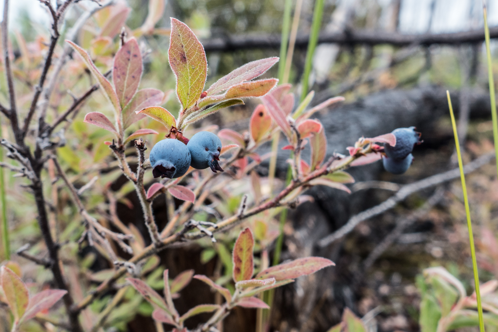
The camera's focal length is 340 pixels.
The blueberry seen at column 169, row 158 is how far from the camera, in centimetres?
approx. 7.1 centimetres

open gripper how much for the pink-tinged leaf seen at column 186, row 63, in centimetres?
approx. 0.9 centimetres

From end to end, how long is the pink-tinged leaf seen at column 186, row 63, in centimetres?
approx. 1.9 centimetres

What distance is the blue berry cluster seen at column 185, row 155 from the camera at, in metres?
approx. 0.072 metres

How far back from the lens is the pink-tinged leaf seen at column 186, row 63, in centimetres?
approx. 7.8 centimetres

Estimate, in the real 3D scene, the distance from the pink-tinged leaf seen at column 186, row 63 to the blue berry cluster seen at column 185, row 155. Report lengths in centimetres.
approx. 2.3 centimetres

